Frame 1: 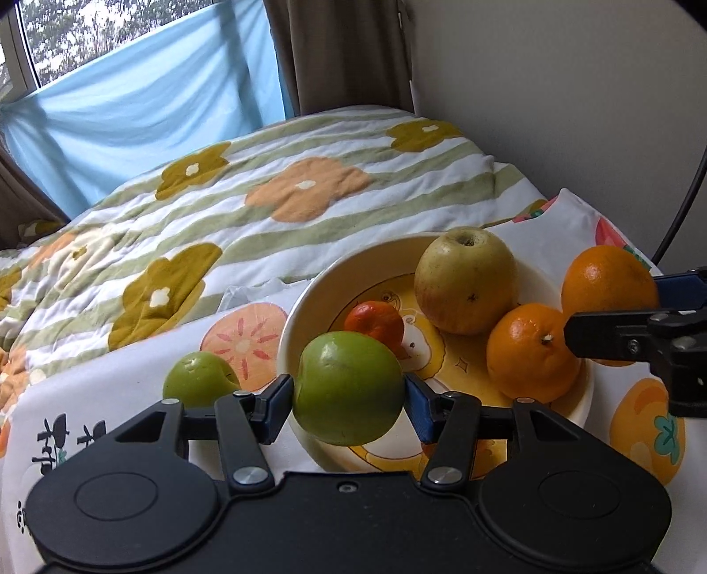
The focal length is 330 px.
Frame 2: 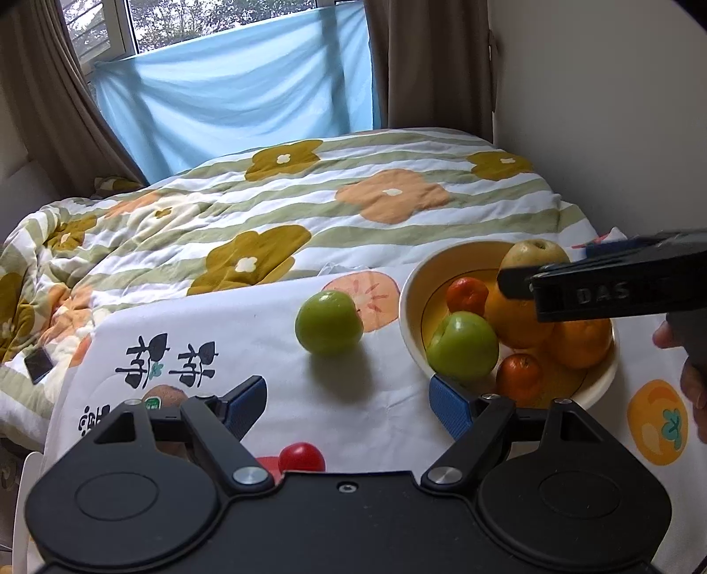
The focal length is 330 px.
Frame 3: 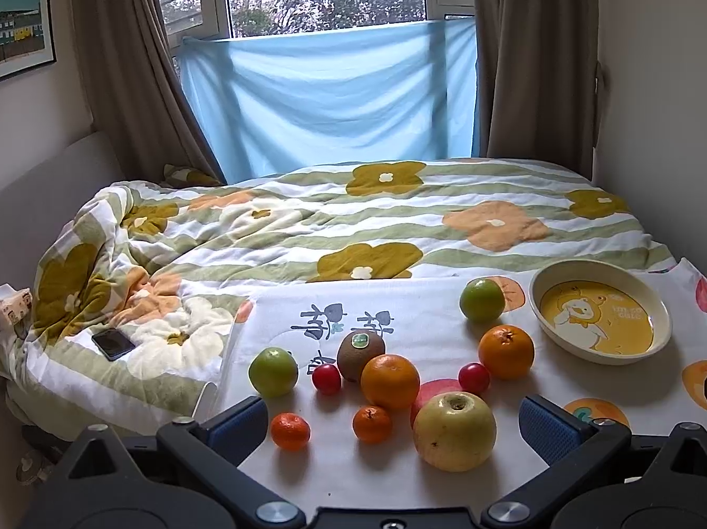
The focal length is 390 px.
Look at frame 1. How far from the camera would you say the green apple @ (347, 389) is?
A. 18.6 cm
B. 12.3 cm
B
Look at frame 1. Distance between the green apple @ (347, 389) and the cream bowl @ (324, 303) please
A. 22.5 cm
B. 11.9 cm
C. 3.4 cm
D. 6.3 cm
B
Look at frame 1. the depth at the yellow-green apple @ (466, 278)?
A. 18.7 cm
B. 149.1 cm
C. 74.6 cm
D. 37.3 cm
A
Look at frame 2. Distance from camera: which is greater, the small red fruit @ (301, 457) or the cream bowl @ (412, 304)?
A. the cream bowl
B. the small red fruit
A
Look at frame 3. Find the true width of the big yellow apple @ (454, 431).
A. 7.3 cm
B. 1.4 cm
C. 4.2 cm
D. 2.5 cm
A
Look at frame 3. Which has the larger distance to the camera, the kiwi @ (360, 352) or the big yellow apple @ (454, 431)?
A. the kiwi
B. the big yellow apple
A
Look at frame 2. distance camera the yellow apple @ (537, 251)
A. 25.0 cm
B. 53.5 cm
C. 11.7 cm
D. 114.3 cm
A
